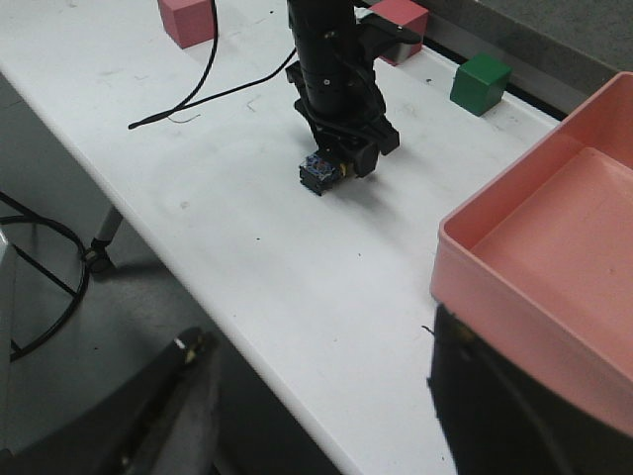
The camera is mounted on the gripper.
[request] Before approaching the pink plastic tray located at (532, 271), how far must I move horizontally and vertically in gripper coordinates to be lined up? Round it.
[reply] Right by 8 inches / down by 5 inches.
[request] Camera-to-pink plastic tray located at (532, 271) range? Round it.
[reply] 19 inches.
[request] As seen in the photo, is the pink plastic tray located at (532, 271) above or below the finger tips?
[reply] Above.
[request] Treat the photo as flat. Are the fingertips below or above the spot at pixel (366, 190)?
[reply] Below.
